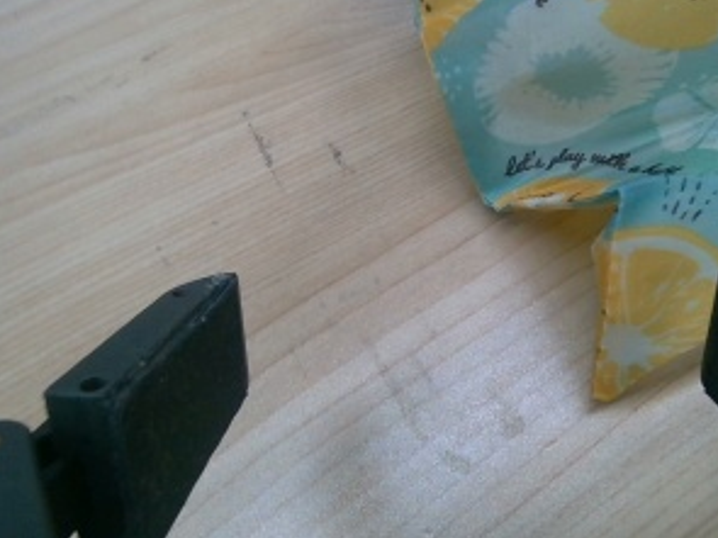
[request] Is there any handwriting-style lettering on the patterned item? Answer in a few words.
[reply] Yes, in dark script.
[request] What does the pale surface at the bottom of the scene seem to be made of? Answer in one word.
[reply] Wood
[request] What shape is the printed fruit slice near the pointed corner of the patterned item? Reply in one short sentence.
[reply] It is round, like a citrus slice cut across.
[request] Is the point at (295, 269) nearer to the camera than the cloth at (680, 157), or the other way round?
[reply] The cloth at (680, 157)
